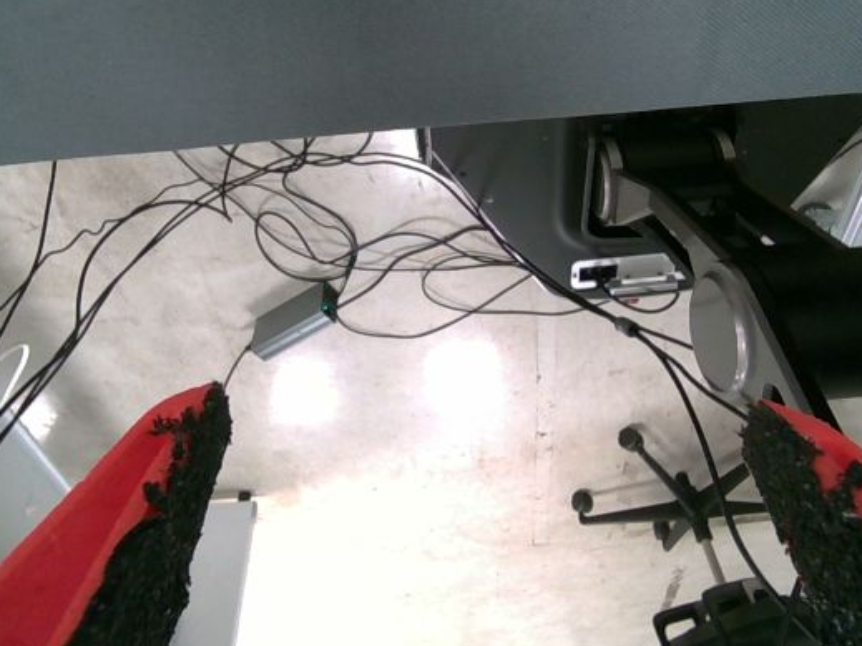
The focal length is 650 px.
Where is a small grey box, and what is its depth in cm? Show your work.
Pixel: (293, 326)
Opposite edges: (250, 345), (338, 295)
Span in the image = sqrt((338 - 250)**2 + (345 - 295)**2) = 101 px
Physical span ~ 22.4 cm
Depth = focal length * physical span / span in the image = 650 * 22.4 / 101 = 144.2 cm
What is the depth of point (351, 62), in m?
0.196
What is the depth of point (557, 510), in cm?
213.9
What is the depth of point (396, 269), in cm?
142.2
